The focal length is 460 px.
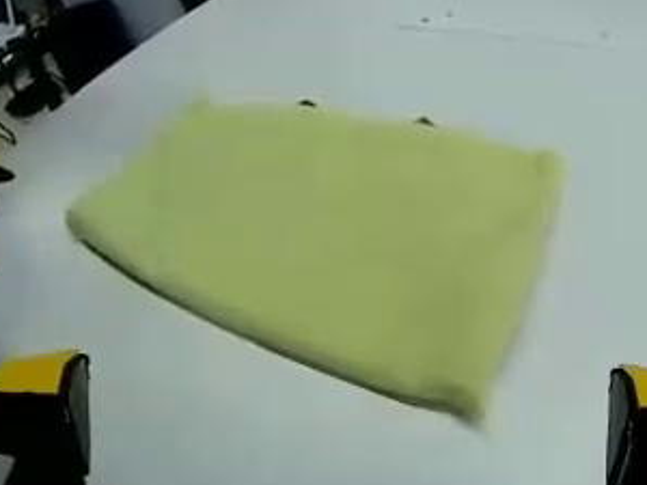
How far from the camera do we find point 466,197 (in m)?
0.310

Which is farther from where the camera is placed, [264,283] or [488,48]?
[488,48]

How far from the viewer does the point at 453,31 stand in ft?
1.590

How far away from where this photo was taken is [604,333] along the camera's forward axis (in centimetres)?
21.9

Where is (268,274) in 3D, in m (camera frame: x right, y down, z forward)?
(-0.037, 0.022, 0.305)

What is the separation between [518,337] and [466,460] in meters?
0.075

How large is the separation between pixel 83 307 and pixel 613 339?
0.360m

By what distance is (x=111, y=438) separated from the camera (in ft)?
0.794

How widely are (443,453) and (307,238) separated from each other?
173 millimetres

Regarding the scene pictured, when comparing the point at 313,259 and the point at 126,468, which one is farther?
the point at 313,259

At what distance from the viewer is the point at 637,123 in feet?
1.035

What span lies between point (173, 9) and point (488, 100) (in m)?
2.089

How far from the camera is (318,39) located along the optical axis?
0.539m

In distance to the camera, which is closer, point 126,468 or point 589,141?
point 126,468

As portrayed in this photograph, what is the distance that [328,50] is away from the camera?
0.511m

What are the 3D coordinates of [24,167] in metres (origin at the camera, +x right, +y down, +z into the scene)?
(-0.390, -0.080, 0.495)

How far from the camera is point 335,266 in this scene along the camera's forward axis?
298mm
